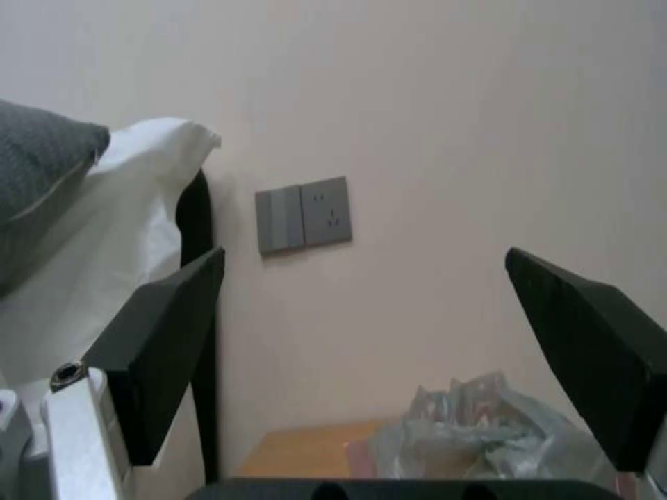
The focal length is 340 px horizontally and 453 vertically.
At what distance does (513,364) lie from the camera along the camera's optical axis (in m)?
0.557

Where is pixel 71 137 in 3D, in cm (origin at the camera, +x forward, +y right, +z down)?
(40.4, -31.6, -10.1)

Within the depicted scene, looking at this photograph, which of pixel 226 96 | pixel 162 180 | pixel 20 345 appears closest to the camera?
pixel 20 345

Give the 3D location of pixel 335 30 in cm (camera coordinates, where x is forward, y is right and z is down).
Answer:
(65.6, 0.0, -31.7)

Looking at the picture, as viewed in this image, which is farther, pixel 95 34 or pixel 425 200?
pixel 95 34

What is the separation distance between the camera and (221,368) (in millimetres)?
609

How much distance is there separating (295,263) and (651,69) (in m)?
0.659

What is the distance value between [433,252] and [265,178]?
1.062 feet

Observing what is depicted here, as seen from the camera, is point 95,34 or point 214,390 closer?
point 214,390

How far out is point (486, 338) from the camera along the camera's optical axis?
56.6 centimetres

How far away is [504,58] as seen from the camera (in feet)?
2.013

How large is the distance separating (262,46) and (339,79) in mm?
164

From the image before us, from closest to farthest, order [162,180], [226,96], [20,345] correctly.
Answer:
[20,345] → [162,180] → [226,96]

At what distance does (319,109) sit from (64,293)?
44.8 centimetres

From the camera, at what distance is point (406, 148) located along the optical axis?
0.618m

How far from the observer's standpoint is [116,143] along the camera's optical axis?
0.507m

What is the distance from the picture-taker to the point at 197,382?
22.51 inches

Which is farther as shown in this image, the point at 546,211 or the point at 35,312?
the point at 546,211

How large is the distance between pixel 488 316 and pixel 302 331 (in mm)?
316

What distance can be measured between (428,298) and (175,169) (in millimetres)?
453

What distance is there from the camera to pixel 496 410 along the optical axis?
13.95 inches

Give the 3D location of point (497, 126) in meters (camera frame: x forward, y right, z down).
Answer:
(0.602, 0.288, -0.163)

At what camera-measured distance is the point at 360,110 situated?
635 mm
